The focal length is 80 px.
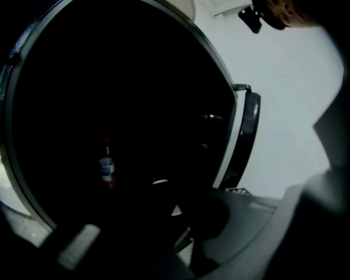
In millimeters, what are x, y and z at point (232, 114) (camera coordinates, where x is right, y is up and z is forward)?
(151, 70, 192)

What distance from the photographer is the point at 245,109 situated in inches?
6.80

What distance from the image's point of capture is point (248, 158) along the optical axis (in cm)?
17.1

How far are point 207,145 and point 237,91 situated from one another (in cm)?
18.3

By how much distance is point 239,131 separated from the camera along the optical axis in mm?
186

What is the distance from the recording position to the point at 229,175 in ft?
0.656

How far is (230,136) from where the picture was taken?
208 millimetres

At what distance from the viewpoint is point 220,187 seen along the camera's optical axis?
0.214 m

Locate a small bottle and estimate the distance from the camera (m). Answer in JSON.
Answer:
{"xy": [106, 170], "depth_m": 0.241}

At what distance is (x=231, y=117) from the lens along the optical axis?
0.194m

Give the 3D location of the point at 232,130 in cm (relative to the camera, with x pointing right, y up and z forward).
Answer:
(15.5, 2.8, 20.1)

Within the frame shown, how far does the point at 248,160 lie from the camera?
17.2 cm
